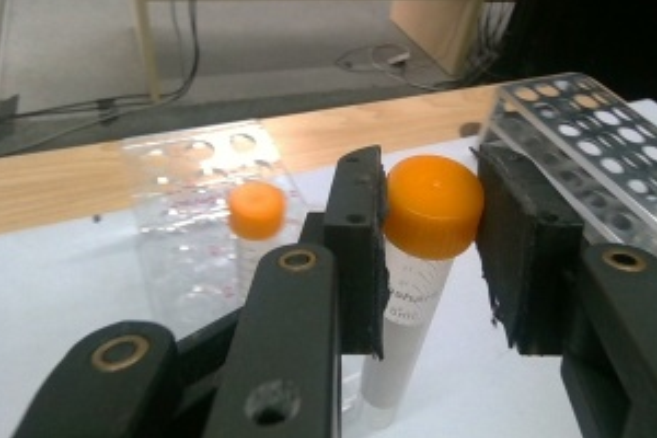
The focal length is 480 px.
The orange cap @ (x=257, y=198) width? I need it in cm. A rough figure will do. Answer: About 2 centimetres, judging by the image.
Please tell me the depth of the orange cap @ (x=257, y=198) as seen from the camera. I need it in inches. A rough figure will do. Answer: Somewhere near 7 inches.
